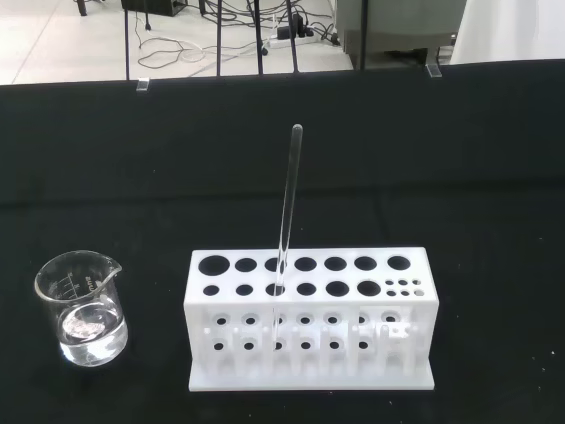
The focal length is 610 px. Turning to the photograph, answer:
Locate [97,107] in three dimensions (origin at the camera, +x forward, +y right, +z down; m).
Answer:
(0.987, -0.298, -0.169)

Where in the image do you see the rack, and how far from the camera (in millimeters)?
(312, 369), 587 millimeters

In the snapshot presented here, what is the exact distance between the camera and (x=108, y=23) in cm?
309.0

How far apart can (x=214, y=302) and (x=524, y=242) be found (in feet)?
1.289

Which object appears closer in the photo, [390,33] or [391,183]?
[391,183]

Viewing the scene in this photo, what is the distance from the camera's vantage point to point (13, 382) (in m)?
0.590

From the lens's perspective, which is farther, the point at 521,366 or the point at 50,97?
the point at 50,97

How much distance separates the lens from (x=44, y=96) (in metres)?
1.020

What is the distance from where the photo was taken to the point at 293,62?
2.607 m

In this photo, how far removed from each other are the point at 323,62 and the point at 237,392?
2.323 meters

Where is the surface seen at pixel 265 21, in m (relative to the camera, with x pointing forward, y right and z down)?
(3.084, -0.086, -0.958)

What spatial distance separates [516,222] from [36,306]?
567mm

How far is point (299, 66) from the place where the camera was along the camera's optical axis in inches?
106.84

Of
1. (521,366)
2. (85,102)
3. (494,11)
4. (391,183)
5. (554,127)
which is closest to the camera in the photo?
(521,366)

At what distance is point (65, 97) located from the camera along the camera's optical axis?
1.015 meters

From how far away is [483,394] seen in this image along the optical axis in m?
0.572

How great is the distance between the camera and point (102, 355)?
1.953 feet

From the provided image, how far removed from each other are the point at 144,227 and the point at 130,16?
2.663 meters
